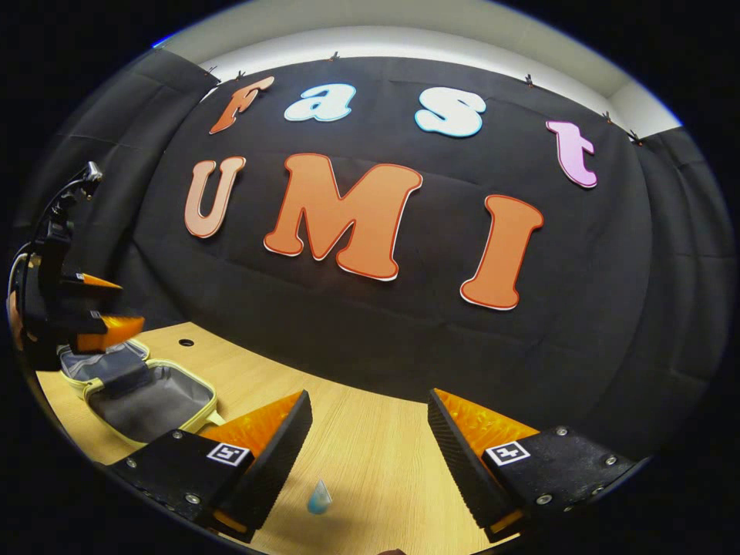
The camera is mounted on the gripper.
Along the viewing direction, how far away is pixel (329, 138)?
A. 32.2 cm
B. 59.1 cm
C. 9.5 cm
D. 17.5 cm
B
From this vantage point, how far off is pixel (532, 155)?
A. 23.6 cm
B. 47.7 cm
B
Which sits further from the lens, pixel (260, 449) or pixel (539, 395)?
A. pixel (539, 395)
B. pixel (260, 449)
A
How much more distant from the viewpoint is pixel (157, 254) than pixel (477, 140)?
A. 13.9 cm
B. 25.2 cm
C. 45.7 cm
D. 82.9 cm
B
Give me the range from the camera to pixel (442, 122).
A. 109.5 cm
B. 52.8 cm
B
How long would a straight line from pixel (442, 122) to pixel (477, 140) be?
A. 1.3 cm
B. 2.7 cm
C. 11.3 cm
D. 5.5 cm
C
